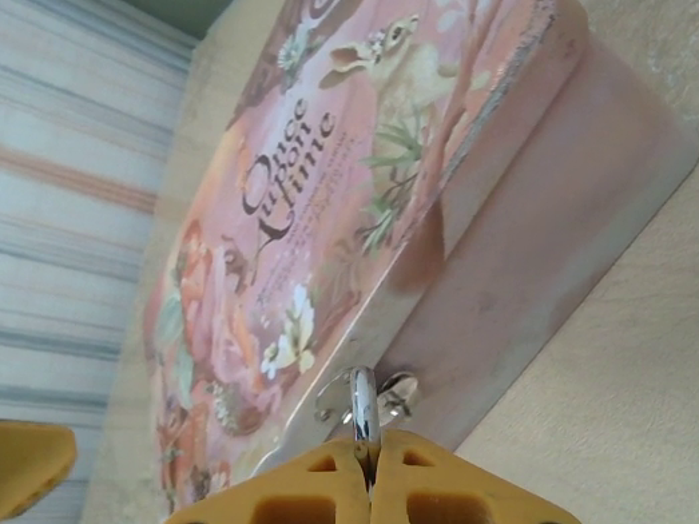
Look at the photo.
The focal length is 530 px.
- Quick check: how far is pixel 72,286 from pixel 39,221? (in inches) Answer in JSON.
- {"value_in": 3.8}
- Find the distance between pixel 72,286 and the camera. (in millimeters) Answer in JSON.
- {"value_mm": 744}
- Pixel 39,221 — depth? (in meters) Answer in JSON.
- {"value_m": 0.727}
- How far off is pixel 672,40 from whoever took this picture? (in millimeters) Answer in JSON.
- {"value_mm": 180}
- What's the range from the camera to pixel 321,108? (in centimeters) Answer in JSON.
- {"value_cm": 19.7}
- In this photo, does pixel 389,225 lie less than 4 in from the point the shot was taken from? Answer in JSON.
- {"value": false}
